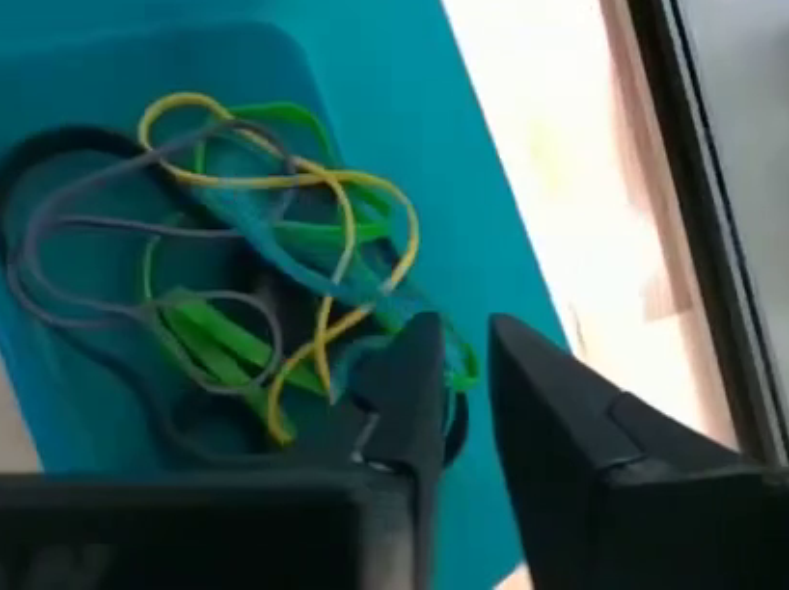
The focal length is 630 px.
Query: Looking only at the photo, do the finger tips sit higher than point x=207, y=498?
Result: Yes
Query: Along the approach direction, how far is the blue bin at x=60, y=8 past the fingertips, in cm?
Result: 8.1 cm
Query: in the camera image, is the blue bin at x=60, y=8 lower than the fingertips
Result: No
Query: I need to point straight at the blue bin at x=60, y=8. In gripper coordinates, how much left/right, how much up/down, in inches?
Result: Left by 4.2 in, up by 2.2 in
